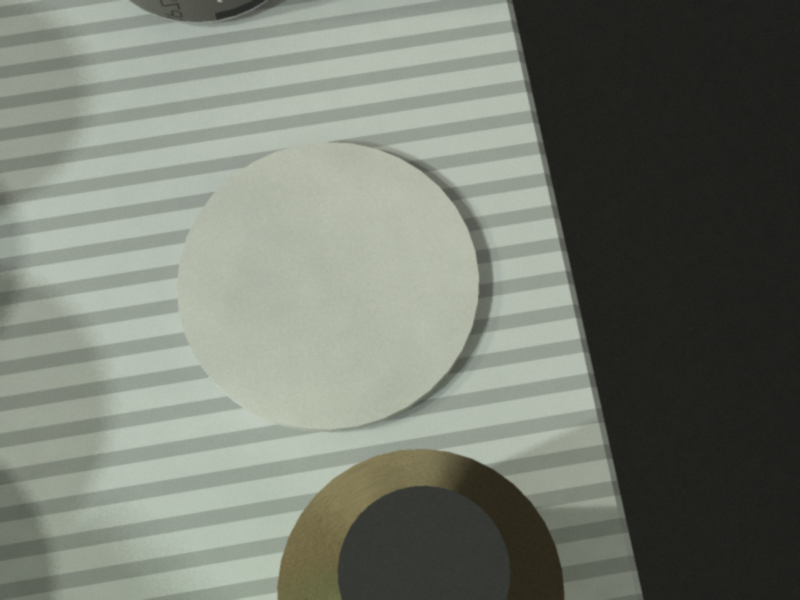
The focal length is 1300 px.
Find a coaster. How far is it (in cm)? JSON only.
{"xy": [328, 287], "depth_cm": 37.1}
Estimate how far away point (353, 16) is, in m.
0.401
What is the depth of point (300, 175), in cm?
38.1
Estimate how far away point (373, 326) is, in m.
0.368
